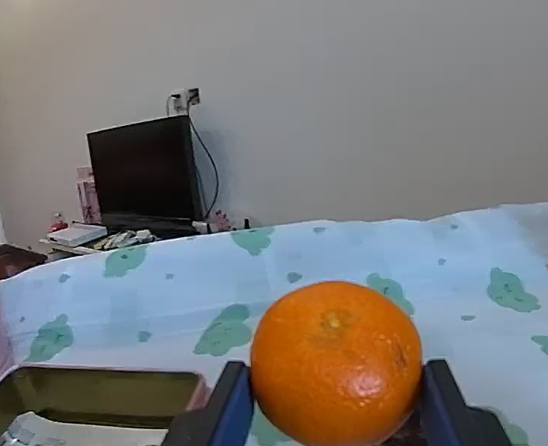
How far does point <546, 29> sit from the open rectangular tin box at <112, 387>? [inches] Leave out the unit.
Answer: 52.5
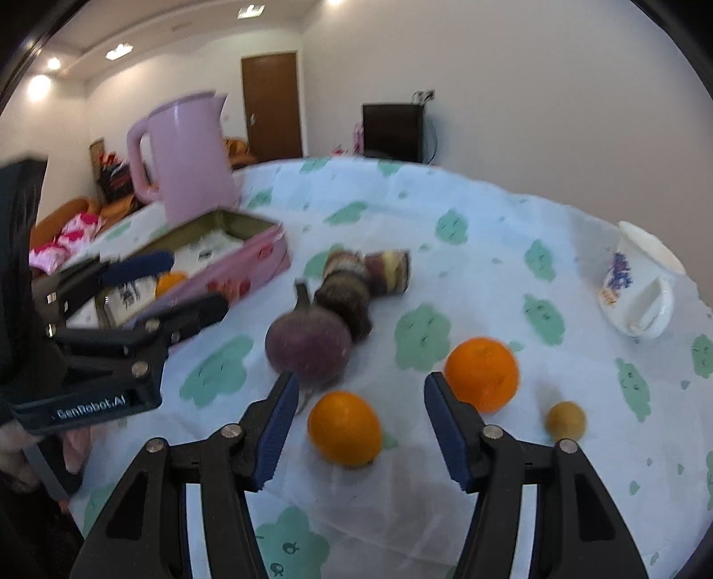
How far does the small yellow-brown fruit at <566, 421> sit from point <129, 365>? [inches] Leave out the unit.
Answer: 8.6
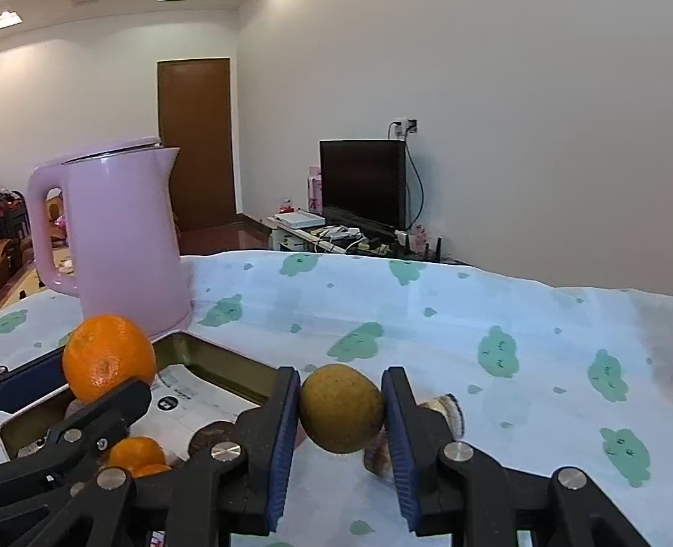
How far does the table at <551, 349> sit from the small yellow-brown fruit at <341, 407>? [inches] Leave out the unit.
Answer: 12.8
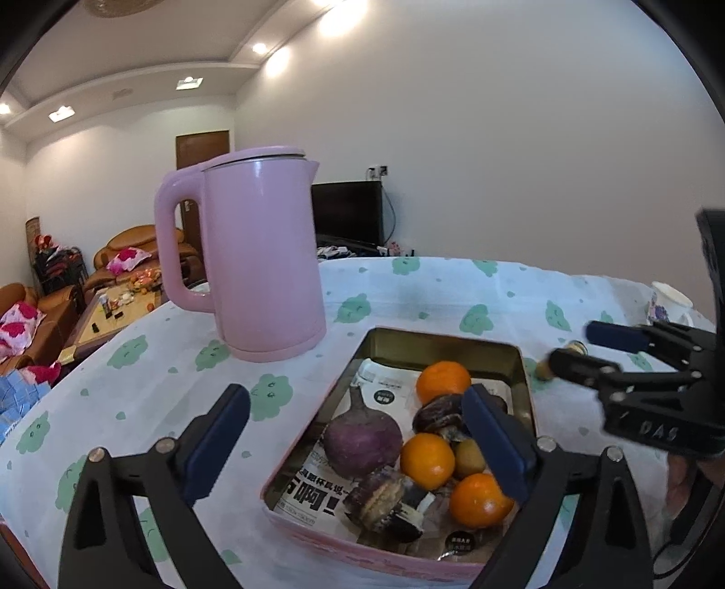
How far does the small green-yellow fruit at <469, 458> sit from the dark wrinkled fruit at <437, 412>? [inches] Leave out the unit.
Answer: 1.5
